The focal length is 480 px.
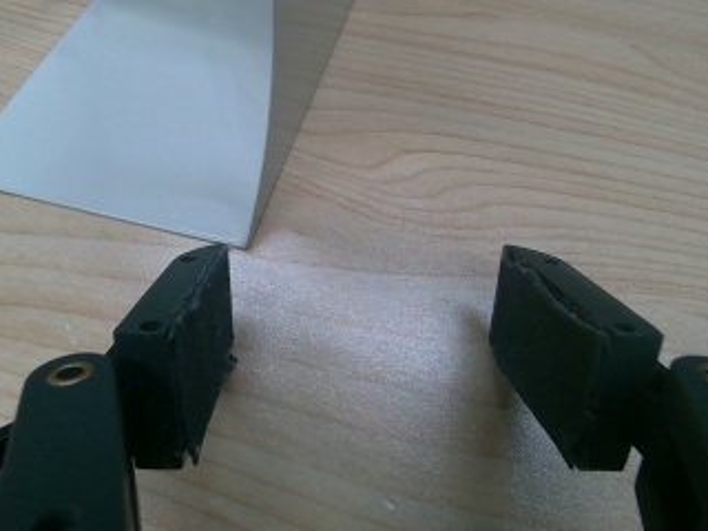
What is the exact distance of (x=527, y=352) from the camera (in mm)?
83

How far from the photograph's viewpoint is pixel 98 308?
0.353 ft

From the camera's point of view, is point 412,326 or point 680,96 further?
point 680,96

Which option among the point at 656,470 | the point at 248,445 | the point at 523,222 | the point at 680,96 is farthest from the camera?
the point at 680,96

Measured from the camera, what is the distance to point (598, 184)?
0.440 feet

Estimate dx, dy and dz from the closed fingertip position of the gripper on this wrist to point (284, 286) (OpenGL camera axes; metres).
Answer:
(-0.018, 0.001, -0.001)

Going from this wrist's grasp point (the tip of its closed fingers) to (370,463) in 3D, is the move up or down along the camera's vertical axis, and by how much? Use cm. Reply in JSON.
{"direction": "down", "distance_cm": 3.3}

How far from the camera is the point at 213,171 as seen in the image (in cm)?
12.8

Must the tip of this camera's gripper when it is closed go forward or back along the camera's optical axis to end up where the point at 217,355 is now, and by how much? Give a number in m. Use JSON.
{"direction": "back", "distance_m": 0.030}

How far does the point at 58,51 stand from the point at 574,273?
0.163 meters

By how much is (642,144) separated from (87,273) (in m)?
0.154

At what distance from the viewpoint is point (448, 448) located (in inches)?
3.87

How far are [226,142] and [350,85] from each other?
43mm

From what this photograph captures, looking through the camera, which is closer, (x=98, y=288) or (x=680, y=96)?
(x=98, y=288)

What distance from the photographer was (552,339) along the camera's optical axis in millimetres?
76

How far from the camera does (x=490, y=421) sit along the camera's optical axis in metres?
0.101

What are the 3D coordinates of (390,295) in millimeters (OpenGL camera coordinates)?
(8, -7, -114)

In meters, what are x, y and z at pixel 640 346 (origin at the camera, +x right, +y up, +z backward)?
(0.038, -0.011, -0.066)

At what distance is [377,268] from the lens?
0.117m

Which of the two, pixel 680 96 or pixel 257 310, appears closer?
pixel 257 310

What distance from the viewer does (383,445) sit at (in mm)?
98

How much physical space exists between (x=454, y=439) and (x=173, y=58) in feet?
0.449

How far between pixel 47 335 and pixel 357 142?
9.2cm

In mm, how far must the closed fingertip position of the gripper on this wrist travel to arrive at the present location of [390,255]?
13

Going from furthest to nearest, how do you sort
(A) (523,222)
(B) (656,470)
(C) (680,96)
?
(C) (680,96) > (A) (523,222) > (B) (656,470)

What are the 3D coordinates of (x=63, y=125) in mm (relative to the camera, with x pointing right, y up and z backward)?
(-84, 41, -133)

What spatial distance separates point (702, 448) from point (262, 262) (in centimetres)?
8.9
